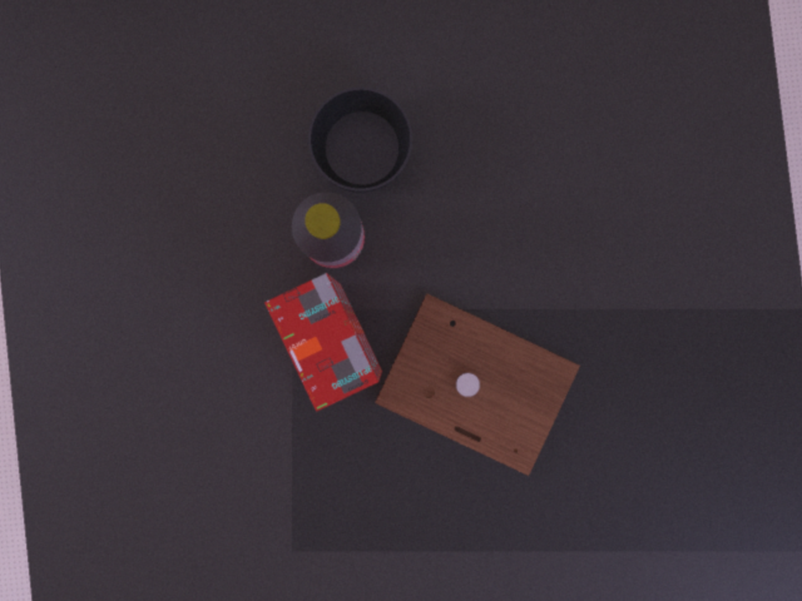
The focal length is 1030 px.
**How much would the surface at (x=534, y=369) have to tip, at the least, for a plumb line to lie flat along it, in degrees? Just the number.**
90

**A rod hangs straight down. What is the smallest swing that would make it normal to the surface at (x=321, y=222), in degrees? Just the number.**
0

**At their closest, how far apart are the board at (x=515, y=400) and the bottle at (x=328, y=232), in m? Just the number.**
0.080

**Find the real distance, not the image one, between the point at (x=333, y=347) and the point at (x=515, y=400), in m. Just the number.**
0.276

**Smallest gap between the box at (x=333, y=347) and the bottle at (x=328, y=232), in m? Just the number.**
0.017

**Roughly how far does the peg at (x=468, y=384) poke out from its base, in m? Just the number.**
0.010

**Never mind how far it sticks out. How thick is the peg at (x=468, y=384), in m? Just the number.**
0.023

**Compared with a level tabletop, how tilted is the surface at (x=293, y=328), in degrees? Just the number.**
0

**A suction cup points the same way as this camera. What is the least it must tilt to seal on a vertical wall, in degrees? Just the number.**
88

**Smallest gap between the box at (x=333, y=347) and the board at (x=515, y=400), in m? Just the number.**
0.007

